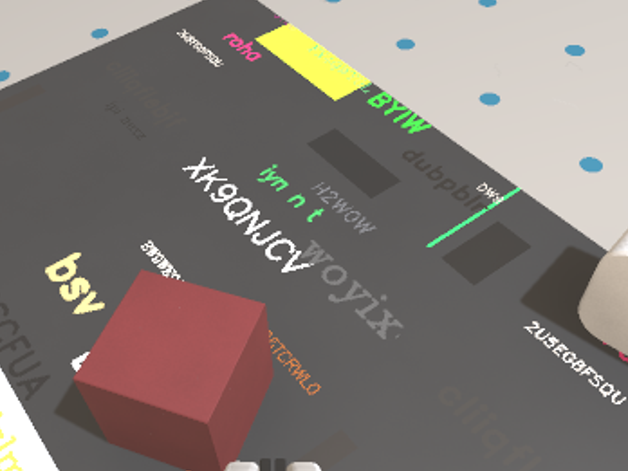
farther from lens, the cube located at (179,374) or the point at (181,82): the point at (181,82)
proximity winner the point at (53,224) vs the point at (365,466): the point at (365,466)
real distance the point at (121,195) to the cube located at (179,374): 12.4 centimetres
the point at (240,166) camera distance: 29.7 centimetres
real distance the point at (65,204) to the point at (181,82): 8.8 centimetres
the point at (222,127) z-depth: 31.5 centimetres
